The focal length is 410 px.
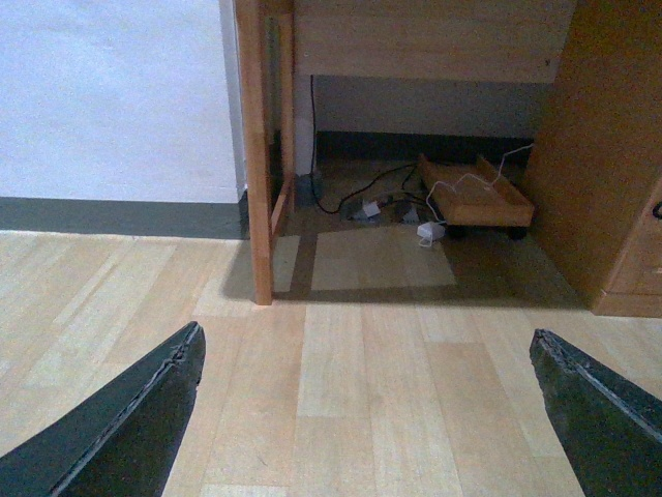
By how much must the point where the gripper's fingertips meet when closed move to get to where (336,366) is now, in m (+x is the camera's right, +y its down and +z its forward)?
(0.003, 0.189, 0.677)

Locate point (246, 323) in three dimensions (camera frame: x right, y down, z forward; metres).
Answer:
(-0.178, 0.147, 0.880)

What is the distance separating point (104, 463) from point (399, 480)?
0.614 meters

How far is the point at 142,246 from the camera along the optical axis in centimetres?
115.1

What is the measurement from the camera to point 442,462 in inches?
24.18

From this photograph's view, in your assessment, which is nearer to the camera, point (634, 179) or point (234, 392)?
point (234, 392)

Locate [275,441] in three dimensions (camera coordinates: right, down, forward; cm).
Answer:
(-8.5, 29.1, 63.9)

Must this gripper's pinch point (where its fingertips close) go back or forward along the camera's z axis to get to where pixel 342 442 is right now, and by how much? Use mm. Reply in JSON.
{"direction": "forward", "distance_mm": 539}

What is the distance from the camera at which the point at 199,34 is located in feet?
2.997

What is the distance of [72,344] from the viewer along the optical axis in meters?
0.808

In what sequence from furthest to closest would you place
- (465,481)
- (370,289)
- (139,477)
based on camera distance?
(370,289) → (465,481) → (139,477)

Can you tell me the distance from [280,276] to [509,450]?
618mm

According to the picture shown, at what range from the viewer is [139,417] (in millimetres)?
73

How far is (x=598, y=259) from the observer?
967 millimetres

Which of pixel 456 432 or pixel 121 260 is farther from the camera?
pixel 121 260

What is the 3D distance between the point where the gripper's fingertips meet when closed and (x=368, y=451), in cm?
59.8

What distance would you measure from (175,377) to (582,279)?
1.149 metres

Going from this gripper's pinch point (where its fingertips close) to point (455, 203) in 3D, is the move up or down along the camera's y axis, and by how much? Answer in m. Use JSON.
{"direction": "up", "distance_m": 0.174}

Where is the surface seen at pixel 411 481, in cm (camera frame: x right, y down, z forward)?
(11.6, 32.5, 58.6)

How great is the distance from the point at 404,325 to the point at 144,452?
2.762 ft

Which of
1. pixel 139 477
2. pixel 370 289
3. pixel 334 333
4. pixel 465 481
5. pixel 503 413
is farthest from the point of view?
pixel 370 289

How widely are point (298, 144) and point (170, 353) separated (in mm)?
1310

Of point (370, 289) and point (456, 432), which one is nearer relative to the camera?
point (456, 432)

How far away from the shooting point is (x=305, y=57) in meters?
1.226

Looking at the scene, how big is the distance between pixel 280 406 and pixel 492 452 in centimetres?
34.3

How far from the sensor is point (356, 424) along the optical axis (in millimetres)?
670

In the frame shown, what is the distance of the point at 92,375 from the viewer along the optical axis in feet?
2.422
